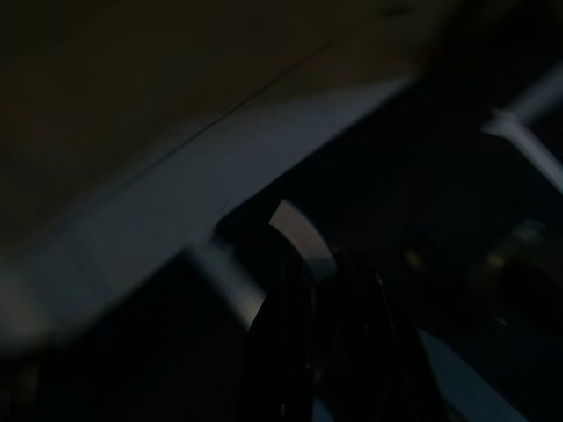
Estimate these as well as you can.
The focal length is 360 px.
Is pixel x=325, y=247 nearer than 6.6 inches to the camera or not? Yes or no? Yes.
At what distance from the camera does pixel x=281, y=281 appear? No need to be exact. 3 inches.
